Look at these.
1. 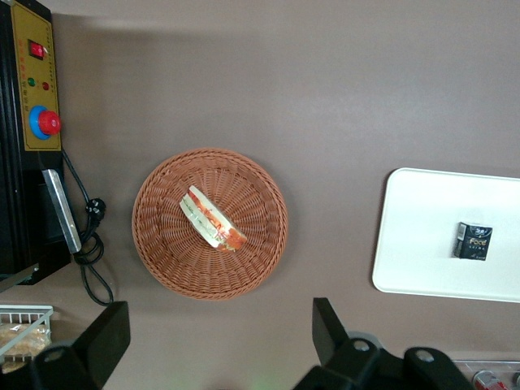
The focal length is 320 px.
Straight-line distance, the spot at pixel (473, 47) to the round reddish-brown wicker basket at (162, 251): 72 centimeters.
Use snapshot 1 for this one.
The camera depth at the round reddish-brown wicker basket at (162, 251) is 63 centimeters.
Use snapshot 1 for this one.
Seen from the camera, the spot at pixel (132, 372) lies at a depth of 70 centimeters.
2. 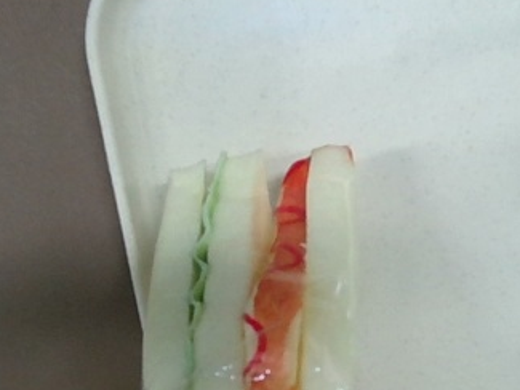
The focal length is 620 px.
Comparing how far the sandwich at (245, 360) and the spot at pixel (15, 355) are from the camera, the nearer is the sandwich at (245, 360).
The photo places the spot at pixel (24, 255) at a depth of 20 centimeters.
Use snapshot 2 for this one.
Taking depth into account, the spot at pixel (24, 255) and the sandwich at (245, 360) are 11 centimeters apart.
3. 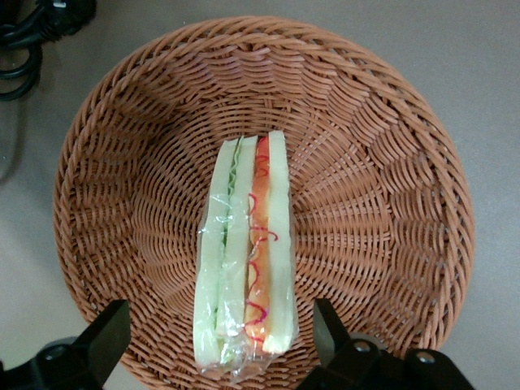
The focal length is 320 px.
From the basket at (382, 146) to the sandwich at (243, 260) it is 12 centimeters.
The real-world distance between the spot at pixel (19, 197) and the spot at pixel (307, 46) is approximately 32 centimeters.
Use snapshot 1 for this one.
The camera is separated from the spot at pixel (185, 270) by 64 centimeters.
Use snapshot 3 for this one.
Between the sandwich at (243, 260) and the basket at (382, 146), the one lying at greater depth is the basket.
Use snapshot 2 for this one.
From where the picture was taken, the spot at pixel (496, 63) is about 19 centimeters away.
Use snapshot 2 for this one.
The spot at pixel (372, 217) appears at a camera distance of 20 centimeters.
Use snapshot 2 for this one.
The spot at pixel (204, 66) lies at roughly 20 centimeters from the camera.
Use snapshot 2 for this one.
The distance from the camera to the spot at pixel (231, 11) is 19 centimeters.
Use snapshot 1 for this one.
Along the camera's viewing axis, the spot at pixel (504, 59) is 60 centimeters out.
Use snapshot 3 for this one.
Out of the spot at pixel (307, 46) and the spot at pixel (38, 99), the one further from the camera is the spot at pixel (38, 99).
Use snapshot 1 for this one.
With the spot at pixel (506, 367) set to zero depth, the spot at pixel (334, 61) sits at -10 centimeters.
